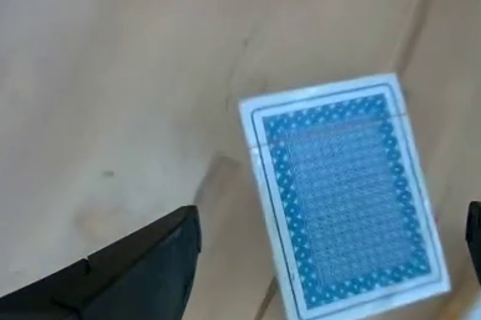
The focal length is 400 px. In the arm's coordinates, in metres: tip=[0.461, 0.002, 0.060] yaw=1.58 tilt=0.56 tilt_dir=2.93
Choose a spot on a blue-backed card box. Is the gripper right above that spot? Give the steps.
Blue-backed card box: pixel (344, 204)
Spot straight below the gripper: (314, 227)
Gap right in the image ≈ 0.011 m
Gap up in the image ≈ 0.009 m
Image right, in the arm's axes = (cos(yaw), sin(yaw)) = (cos(1.58), sin(1.58)) = (-0.009, 1.000)
Image up, in the arm's axes = (-sin(yaw), cos(yaw)) = (-1.000, -0.009)
Move = gap right × image right + gap up × image up = 0.011 × (-0.009, 1.000) + 0.009 × (-1.000, -0.009) = (-0.009, 0.011) m
Goal = tip + move = (0.461, 0.002) + (-0.009, 0.011) = (0.452, 0.013) m
Distance to move = √((-0.009)² + 0.011²) = 0.014 m
Lined up (within 0.02 m)? 0.014 < 0.02, so yes
